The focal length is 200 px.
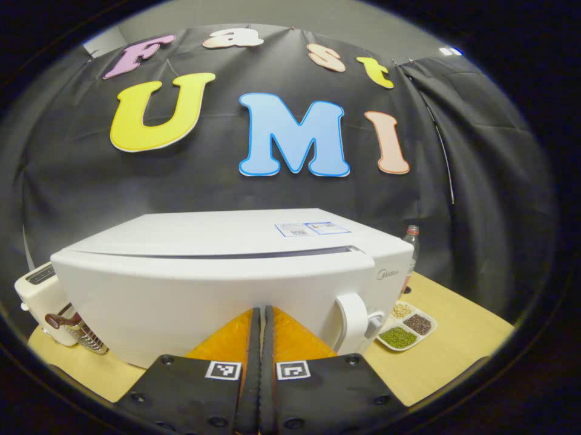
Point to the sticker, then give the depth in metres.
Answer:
(311, 229), 0.258 metres

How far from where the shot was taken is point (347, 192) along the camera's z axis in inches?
23.92

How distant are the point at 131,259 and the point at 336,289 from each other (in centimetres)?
18.5

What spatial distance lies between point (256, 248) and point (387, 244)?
144 millimetres

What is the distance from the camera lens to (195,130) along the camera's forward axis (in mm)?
453

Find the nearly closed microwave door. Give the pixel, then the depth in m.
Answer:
(202,296), 0.129 m

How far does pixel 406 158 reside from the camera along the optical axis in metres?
0.685

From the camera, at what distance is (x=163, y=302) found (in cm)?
12.2

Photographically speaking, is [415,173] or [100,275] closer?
[100,275]

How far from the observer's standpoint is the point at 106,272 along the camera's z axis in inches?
4.10

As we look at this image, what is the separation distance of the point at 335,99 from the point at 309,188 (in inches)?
16.44

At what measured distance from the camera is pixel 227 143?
48.8 centimetres

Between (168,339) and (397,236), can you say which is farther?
(397,236)

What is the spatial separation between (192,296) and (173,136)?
510 millimetres

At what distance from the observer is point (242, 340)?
91mm

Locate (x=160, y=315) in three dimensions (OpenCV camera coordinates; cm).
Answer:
(-11.4, 10.3, 12.5)

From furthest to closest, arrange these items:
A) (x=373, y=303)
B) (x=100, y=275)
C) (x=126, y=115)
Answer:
1. (x=126, y=115)
2. (x=373, y=303)
3. (x=100, y=275)

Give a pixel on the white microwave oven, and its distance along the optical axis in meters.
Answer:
[237, 284], 0.133 meters

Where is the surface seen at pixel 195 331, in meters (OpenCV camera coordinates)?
(-0.085, 0.124, 0.136)

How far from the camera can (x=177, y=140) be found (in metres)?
0.426
